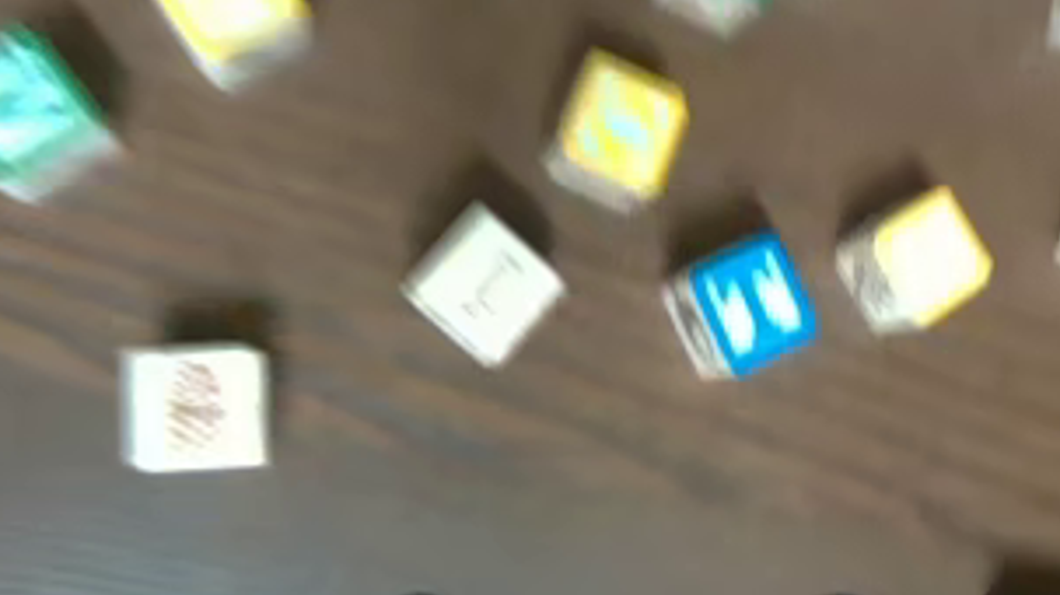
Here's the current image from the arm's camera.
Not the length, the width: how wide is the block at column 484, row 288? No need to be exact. Probably around 3 cm.
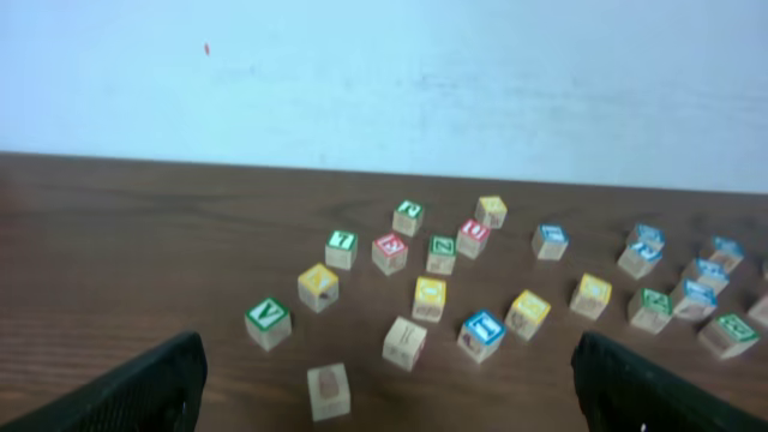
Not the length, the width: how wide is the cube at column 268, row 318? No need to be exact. Probably around 4 cm.
